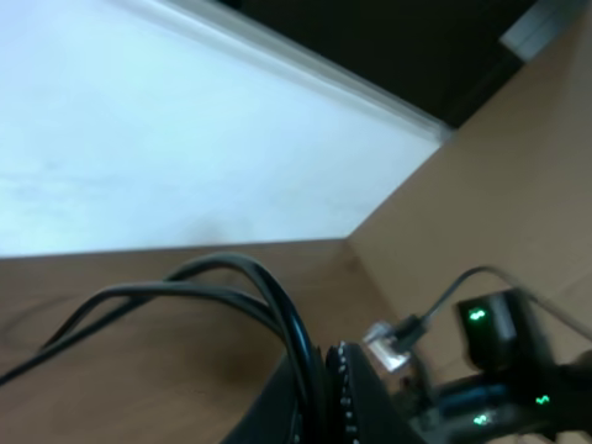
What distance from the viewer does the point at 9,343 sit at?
1.502ft

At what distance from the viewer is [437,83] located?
82.0cm

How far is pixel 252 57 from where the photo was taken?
47.1 cm

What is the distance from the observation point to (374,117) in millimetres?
695

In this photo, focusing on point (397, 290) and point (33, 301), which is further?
point (397, 290)

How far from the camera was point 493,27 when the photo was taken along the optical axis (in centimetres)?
76.7

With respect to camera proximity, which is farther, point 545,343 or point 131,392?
point 131,392

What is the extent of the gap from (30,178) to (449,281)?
2.723 ft

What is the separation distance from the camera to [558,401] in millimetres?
312

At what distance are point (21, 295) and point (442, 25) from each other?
0.76 metres

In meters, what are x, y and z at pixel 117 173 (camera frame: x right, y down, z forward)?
(-0.216, -0.059, 0.503)

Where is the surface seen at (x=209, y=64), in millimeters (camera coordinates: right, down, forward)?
(-94, -172, 446)

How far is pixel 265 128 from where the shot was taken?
1.889 feet

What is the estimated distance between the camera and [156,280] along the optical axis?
632 millimetres

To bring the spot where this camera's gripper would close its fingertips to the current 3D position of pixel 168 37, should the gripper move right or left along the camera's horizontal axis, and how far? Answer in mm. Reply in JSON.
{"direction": "left", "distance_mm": 130}

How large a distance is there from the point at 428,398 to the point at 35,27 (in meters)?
0.45

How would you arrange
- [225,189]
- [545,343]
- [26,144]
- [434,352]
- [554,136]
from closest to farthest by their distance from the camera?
[545,343]
[26,144]
[225,189]
[554,136]
[434,352]

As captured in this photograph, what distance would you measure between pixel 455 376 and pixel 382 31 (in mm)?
773

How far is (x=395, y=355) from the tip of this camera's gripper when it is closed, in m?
0.29

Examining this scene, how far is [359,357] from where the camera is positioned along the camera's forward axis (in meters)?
0.08

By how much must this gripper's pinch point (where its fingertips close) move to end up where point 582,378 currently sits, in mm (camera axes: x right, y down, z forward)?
(228, 93, 213)

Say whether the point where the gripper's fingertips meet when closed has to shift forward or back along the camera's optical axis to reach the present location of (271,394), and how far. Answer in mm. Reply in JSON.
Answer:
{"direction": "back", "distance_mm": 27}

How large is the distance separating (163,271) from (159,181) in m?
0.17

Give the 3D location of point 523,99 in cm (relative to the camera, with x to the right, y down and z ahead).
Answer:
(48.9, -26.4, 82.4)

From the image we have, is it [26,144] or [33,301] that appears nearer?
[26,144]

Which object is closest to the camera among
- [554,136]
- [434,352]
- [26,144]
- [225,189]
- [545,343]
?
[545,343]

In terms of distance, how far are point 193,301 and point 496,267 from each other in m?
0.65
